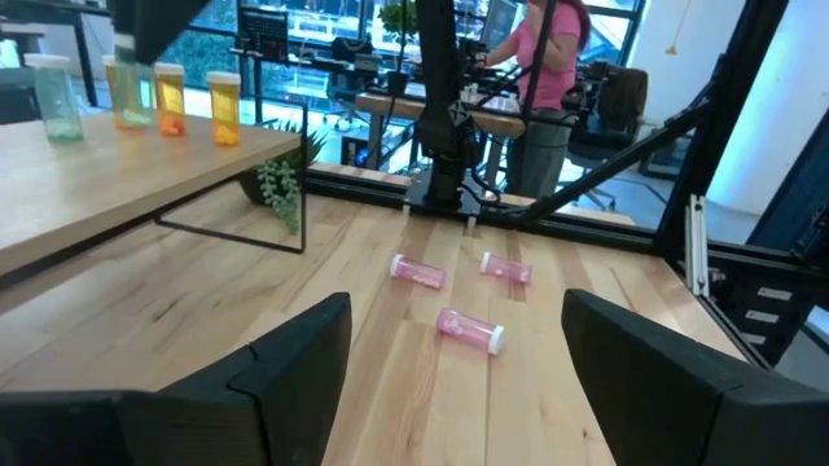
- the pale green bottle observed depth (cm): 32
- the pale green bottle real-world length (cm): 6
